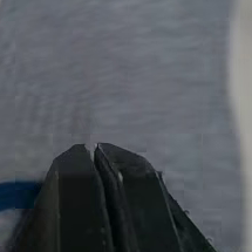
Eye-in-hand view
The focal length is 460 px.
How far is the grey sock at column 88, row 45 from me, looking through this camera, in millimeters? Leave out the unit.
128

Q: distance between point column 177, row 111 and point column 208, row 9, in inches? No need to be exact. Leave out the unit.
2

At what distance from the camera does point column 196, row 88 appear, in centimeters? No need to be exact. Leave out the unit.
14

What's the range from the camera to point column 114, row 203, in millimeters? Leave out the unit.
73

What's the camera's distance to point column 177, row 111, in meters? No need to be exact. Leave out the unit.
0.13

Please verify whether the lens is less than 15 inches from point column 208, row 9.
yes

